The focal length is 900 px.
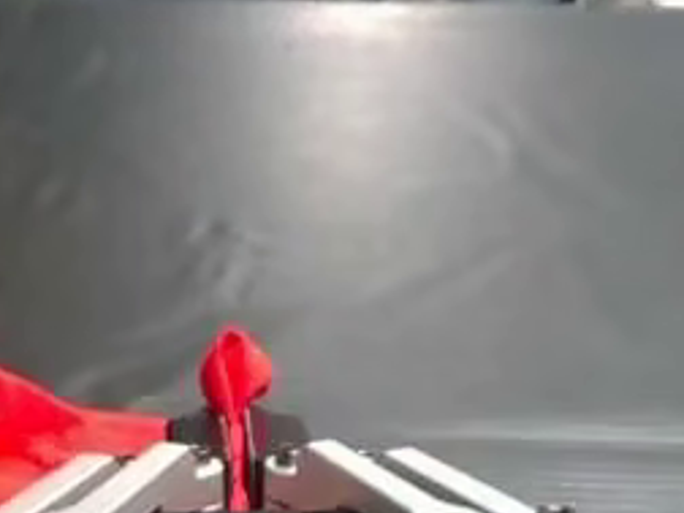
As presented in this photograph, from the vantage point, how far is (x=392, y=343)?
0.910 feet

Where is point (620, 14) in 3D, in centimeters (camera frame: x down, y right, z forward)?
(-13.8, 15.5, 53.3)

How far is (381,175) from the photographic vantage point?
360 mm

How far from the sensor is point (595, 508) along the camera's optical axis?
0.233 m

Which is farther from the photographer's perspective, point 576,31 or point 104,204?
point 576,31

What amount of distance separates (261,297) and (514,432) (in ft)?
0.284

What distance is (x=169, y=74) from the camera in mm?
425

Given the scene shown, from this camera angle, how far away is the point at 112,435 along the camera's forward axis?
9.57 inches

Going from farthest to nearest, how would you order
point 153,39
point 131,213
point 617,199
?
point 153,39, point 617,199, point 131,213

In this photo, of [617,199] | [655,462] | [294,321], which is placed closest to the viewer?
[655,462]

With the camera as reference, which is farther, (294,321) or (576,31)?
(576,31)

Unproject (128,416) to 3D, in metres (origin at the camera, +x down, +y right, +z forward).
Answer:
(0.046, -0.061, 0.252)

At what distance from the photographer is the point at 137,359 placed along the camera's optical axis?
0.258 meters

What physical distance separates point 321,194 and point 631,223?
0.367 ft

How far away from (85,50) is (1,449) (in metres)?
0.262

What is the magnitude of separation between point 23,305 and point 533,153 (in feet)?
0.717

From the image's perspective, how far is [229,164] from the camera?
0.357m

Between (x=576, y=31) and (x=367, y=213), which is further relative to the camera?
(x=576, y=31)

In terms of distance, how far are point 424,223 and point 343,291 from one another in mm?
53

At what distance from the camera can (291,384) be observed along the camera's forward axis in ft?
0.845

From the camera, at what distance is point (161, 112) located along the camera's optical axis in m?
0.391

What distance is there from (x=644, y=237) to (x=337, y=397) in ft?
0.472

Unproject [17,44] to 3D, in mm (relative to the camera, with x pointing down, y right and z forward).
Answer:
(-111, -169, 443)
